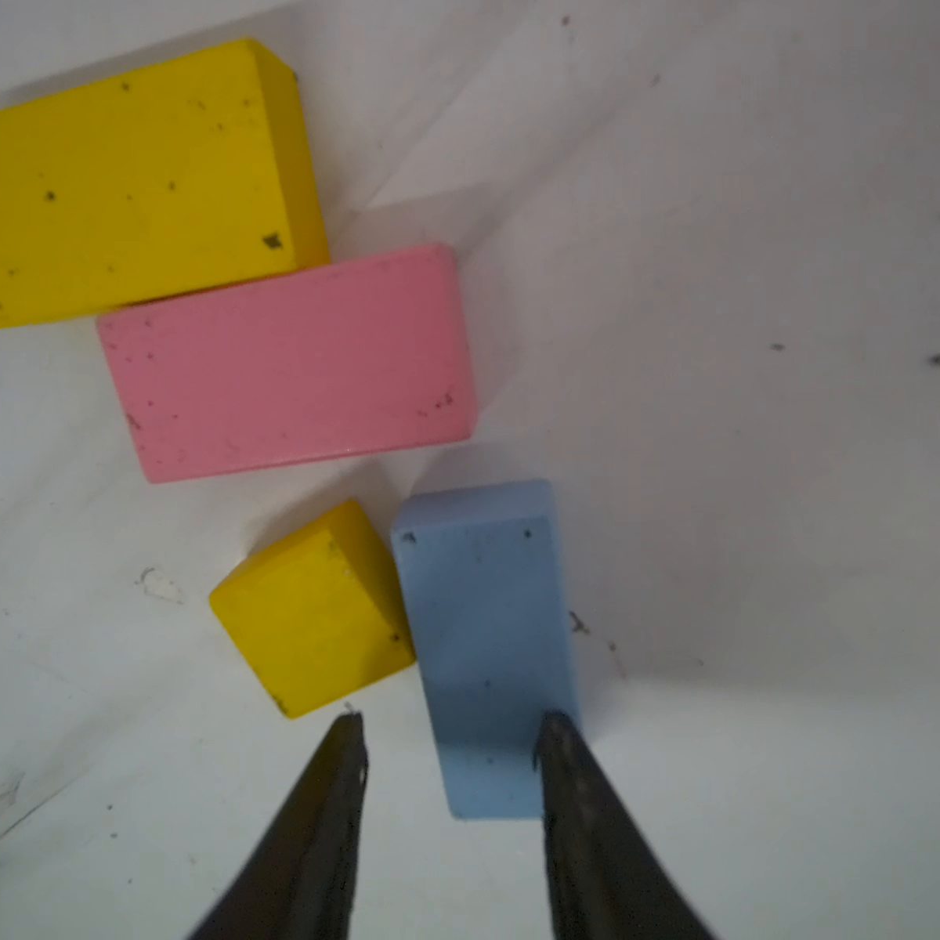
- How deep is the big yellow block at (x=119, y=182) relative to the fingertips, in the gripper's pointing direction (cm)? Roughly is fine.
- Looks like 3cm.
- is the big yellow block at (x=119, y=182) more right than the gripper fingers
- No
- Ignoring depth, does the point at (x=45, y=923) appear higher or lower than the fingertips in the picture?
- In the picture, the point at (x=45, y=923) appears lower than the fingertips.
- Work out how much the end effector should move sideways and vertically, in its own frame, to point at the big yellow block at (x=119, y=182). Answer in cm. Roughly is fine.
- Move 5cm to the left and 9cm up.
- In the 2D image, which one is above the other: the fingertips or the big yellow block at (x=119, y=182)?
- In the 2D image, the big yellow block at (x=119, y=182) is above the fingertips.
